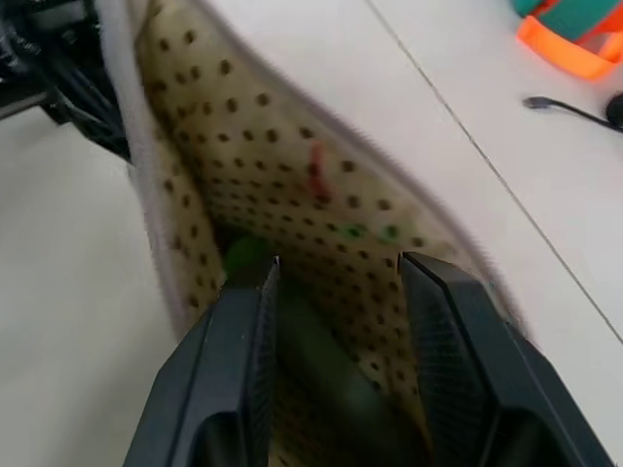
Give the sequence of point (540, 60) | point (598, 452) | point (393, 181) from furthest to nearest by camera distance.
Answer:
point (540, 60) → point (393, 181) → point (598, 452)

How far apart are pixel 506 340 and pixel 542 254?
30.8 centimetres

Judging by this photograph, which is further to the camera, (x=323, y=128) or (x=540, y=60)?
(x=540, y=60)

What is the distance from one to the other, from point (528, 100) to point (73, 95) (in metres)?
0.394

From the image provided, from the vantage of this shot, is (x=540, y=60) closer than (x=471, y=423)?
No

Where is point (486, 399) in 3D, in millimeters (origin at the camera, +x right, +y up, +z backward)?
(24, -23, -60)

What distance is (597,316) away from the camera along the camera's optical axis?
1.060ft

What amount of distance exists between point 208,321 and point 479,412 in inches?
1.66

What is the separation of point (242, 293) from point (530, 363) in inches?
1.81

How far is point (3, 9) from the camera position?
151 millimetres

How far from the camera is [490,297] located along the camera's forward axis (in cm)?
7.6

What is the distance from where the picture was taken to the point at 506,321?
0.074 metres

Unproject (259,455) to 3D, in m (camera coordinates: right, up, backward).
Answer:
(-0.008, -0.033, -0.067)

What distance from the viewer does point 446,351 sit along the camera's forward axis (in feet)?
0.235

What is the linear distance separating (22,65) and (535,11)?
0.500 metres

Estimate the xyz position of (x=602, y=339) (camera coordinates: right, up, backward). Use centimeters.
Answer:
(20.8, -7.6, -31.4)

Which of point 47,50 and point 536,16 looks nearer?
point 47,50

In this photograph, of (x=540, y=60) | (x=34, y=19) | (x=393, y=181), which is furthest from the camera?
(x=540, y=60)

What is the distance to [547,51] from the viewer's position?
46.0 cm

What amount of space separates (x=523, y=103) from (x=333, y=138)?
1.208ft

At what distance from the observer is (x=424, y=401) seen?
85 millimetres

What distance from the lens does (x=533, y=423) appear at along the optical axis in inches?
2.31

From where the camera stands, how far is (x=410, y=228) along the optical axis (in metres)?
0.112
